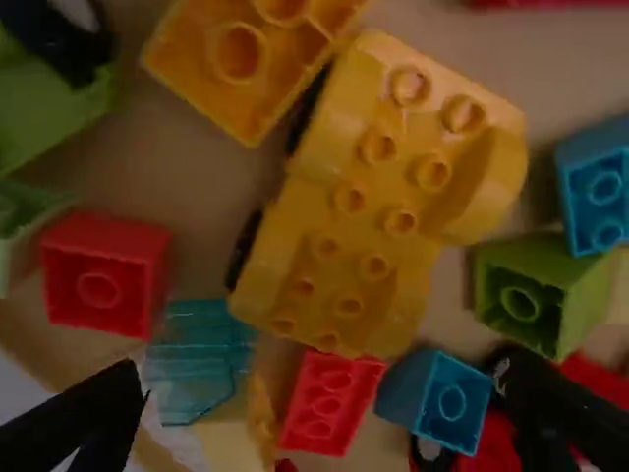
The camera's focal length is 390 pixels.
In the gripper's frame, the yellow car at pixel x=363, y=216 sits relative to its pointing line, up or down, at 31 mm up.
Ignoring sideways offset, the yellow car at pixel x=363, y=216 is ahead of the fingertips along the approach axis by 28 mm.
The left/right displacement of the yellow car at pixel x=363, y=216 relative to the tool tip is 11 mm to the right.
